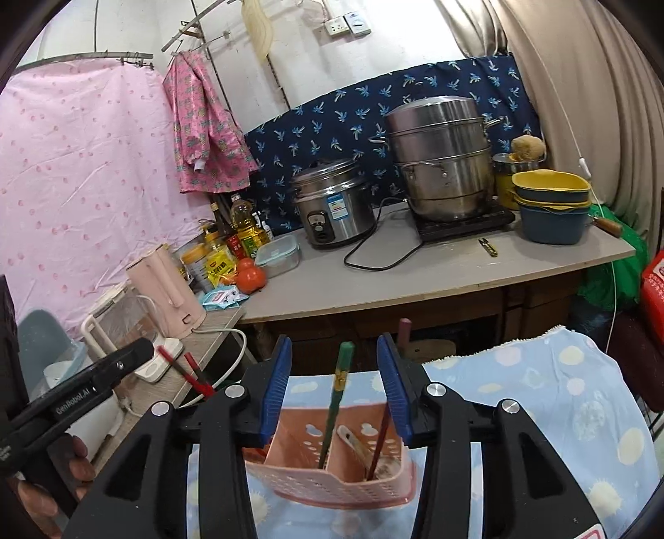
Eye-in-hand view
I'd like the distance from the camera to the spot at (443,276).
51.1cm.

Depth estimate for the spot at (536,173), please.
50.0cm.

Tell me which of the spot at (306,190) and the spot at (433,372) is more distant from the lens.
The spot at (306,190).

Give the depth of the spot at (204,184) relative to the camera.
91.4cm.

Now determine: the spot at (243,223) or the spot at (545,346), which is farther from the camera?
The spot at (243,223).

